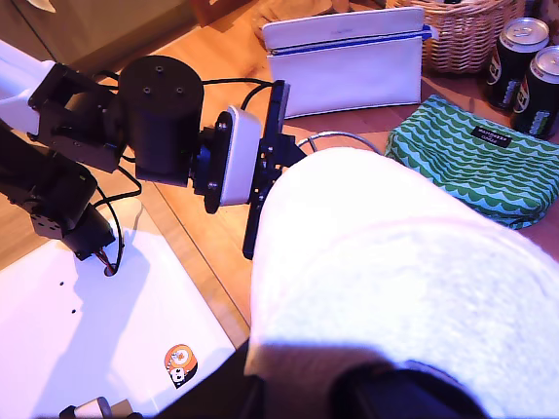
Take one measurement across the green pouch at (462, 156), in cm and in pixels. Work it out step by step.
Physical size ≈ 22.2 cm
Opposite edges: (393, 129), (558, 195)
Size in pixels = sqrt((558 - 393)^2 + (195 - 129)^2) = 178 px
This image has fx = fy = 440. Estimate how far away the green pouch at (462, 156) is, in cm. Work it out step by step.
Distance from the camera = focal length * physical size / size in pixels = 440 * 22.2 / 178 = 54.9 cm
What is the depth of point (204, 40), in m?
0.868
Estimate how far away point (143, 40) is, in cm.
90.6
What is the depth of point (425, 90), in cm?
70.4
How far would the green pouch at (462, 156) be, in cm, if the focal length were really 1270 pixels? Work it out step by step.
Distance from the camera = focal length * physical size / size in pixels = 1270 * 22.2 / 178 = 158.4 cm
